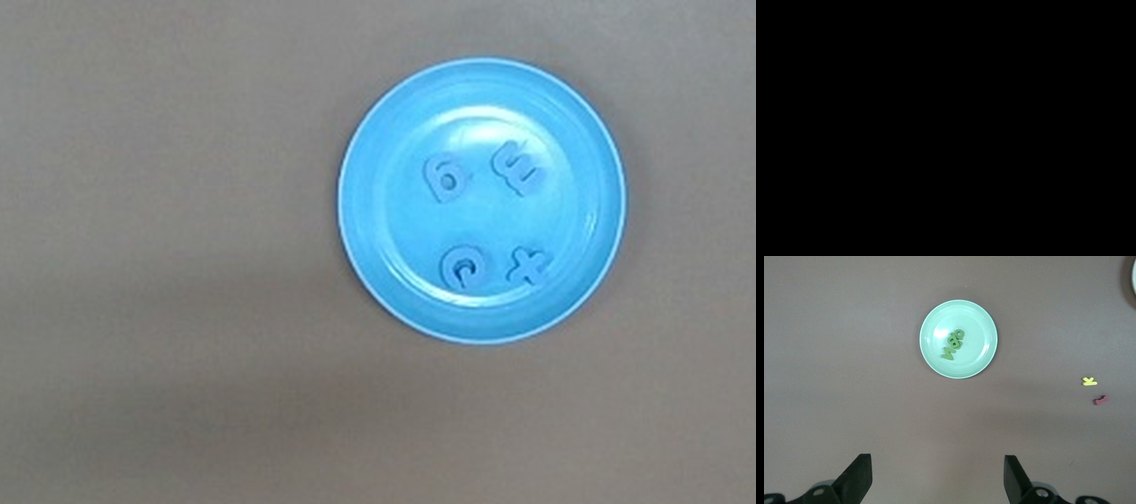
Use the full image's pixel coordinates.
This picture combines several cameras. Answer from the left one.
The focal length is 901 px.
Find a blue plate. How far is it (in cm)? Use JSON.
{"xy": [388, 270], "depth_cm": 63.6}
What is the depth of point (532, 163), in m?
0.633
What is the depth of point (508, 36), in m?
0.626
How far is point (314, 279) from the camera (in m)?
0.650
